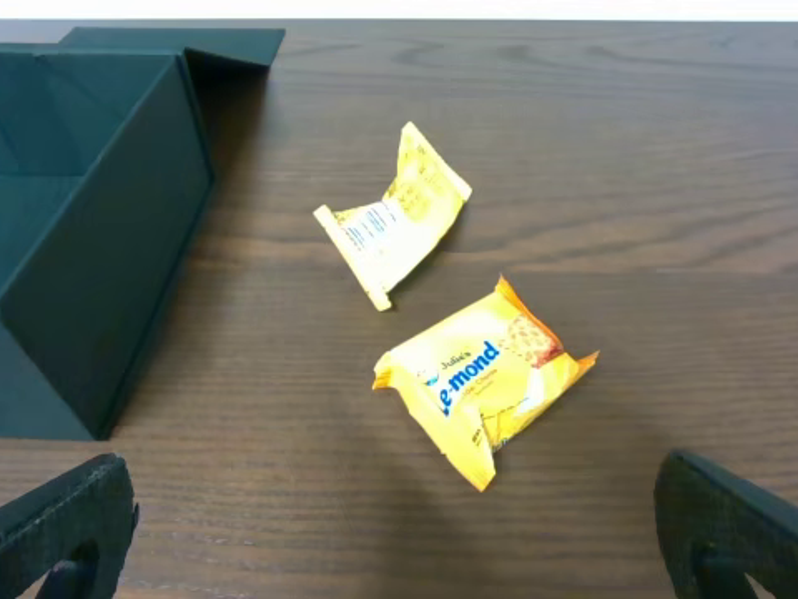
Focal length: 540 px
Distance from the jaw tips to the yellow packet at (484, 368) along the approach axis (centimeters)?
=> 10
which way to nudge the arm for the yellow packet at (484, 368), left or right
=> right
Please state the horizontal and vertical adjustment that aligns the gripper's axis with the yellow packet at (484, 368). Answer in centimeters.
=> right 4; down 4
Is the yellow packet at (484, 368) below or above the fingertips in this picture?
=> above
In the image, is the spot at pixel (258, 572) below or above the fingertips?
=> below
